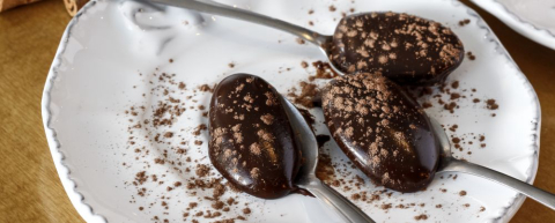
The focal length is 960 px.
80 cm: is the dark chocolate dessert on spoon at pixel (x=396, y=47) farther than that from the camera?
nope
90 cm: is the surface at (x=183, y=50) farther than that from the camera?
nope
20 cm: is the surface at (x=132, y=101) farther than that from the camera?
yep
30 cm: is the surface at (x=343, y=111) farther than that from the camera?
yep
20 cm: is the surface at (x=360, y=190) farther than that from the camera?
yep
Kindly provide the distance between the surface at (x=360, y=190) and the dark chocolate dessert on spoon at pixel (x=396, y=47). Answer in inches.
Looks like 2.7 in.
